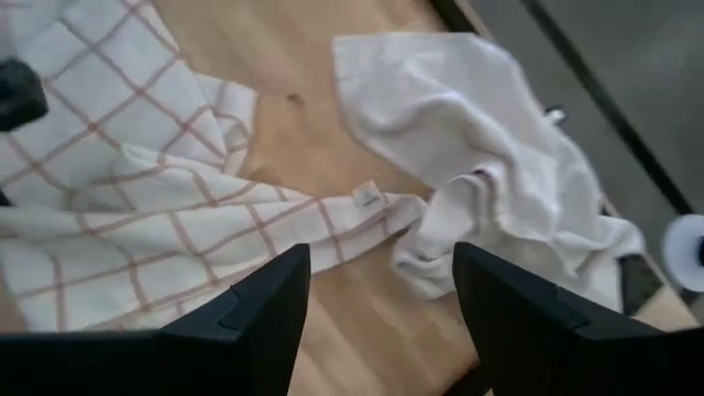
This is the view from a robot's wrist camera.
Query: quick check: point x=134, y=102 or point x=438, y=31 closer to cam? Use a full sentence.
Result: Between point x=134, y=102 and point x=438, y=31, the one closer to the camera is point x=134, y=102.
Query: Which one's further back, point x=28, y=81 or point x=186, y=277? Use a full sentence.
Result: Between point x=186, y=277 and point x=28, y=81, the one that lies farther from the camera is point x=186, y=277.
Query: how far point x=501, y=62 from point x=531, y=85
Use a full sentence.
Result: In the real scene, point x=501, y=62 and point x=531, y=85 are separated by 46.6in, point to point.
